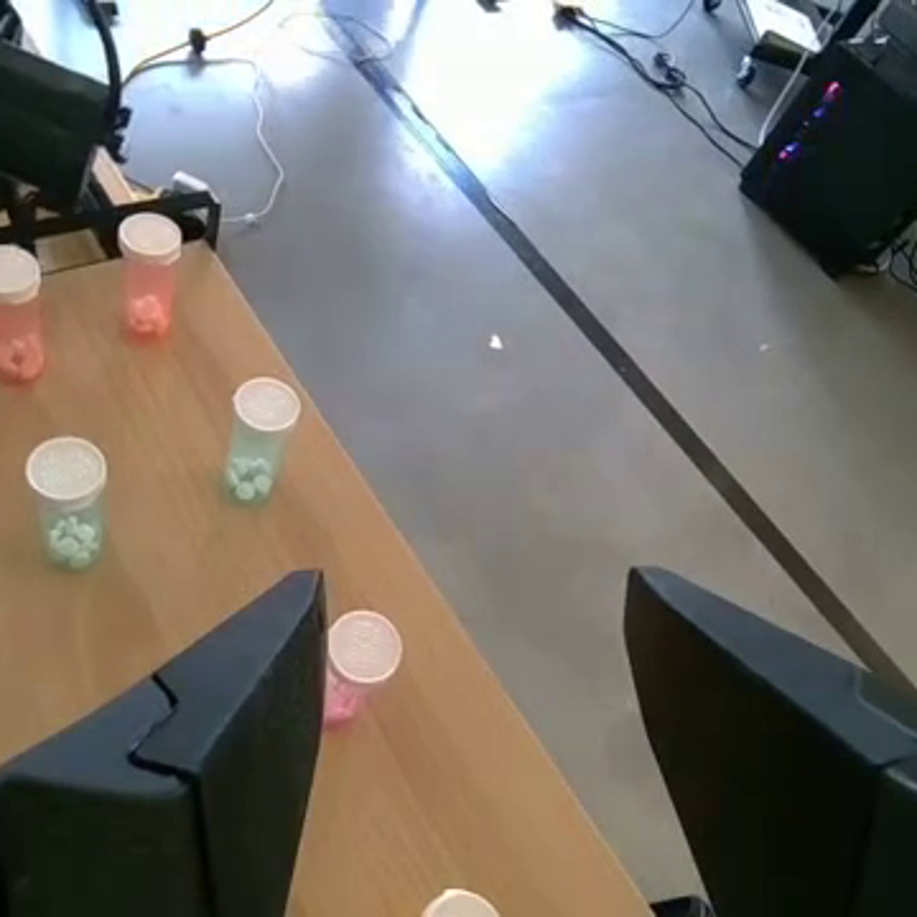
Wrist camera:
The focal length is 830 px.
Query: If you stood in front of the camera, facing it, which way, right or left, would you turn your head to look straight at the white cap @ x=6, y=276?
Result: right
Query: If the robot shifts sideways to the camera's right, does it go away from or toward the pink bottle @ x=149, y=233?
Result: away from
Query: Starting at the middle of the photo, does the path to the white cap @ x=6, y=276 head away from or towards the left border?
Result: towards
